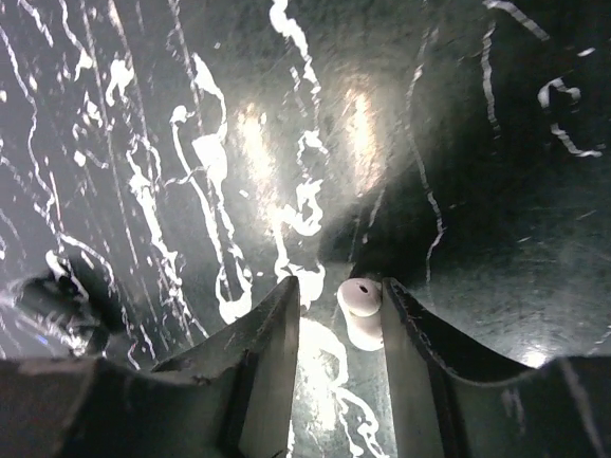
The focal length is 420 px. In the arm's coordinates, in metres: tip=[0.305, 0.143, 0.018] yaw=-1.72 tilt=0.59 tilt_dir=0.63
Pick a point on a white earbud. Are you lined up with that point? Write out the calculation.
White earbud: at (357, 293)
Going straight down, the gripper lands at: (347, 271)
Gap right in the image: about 0.005 m
Gap up in the image: about -0.006 m
Image right, in the arm's axes = (cos(yaw), sin(yaw)) = (cos(-1.72), sin(-1.72)) = (-0.149, -0.989)
Image up, in the arm's axes = (-sin(yaw), cos(yaw)) = (0.989, -0.149)
Move = gap right * image right + gap up * image up = 0.005 * (-0.149, -0.989) + (-0.006) * (0.989, -0.149) = (-0.007, -0.004) m
New position = tip + move = (0.305, 0.143) + (-0.007, -0.004) = (0.298, 0.139) m
Distance to move = sqrt((-0.007)^2 + (-0.004)^2) = 0.008 m
Lined up (within 0.02 m)? 0.008 < 0.02, so yes
